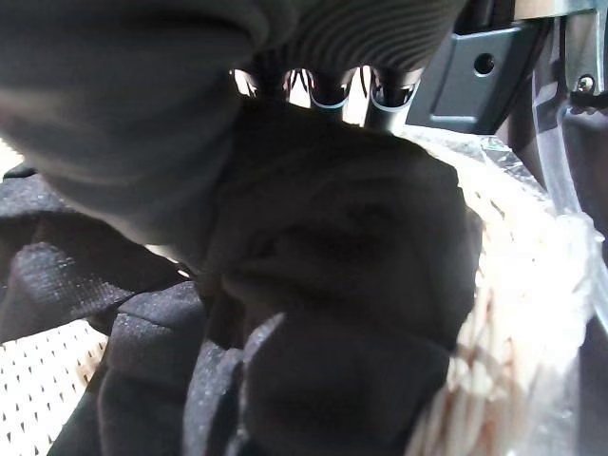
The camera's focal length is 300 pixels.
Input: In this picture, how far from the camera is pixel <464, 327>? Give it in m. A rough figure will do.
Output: Maybe 0.13 m.
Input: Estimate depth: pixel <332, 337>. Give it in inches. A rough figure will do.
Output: 3 in, roughly.
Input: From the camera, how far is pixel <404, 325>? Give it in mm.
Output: About 89 mm.
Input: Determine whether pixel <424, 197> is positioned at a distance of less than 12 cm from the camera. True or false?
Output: True.
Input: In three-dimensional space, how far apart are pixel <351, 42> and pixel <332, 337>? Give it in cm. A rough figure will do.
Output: ~7 cm
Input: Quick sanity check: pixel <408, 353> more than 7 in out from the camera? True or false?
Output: False.
